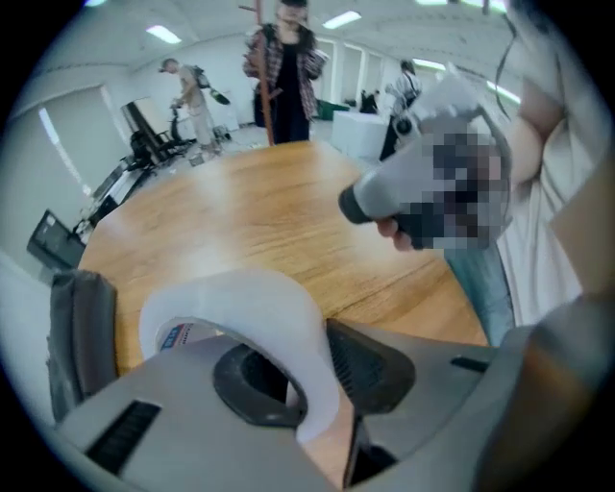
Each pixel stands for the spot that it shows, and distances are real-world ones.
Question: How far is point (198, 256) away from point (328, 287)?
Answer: 202 mm.

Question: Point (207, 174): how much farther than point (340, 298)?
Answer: 152 mm.

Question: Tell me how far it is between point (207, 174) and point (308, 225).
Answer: 341 mm.

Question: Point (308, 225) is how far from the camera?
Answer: 233 mm.

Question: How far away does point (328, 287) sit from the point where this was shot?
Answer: 178 mm.

